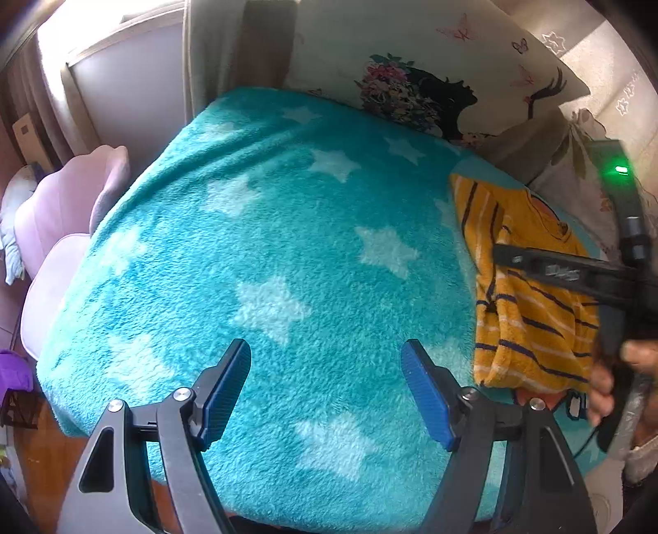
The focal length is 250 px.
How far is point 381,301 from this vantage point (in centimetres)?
19.6

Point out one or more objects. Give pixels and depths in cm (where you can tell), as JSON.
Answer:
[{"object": "teal fleece blanket", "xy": [288, 247], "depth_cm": 20.3}, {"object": "pink chair", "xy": [70, 230]}]

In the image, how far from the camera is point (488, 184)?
0.29 meters

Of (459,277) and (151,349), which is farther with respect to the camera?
(459,277)

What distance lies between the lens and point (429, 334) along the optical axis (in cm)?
19.0

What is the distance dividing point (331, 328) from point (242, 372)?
3.47 inches

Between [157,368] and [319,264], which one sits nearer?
[157,368]

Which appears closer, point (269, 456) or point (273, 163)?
point (269, 456)

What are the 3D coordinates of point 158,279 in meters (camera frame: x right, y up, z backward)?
(-0.133, -0.003, -0.170)

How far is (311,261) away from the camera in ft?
0.66

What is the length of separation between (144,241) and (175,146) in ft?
0.41

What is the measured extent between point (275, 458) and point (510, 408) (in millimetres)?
141

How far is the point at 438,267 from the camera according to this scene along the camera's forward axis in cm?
22.0

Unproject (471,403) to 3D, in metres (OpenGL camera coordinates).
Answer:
(0.047, -0.042, -0.065)

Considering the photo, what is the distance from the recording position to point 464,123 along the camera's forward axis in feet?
0.88

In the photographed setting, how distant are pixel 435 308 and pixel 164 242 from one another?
0.781 feet

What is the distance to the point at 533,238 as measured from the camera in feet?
0.85

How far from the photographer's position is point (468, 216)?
0.24 m
